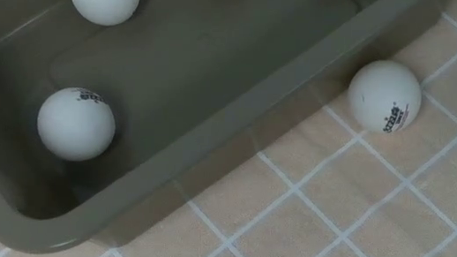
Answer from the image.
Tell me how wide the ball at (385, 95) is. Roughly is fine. ~4 centimeters
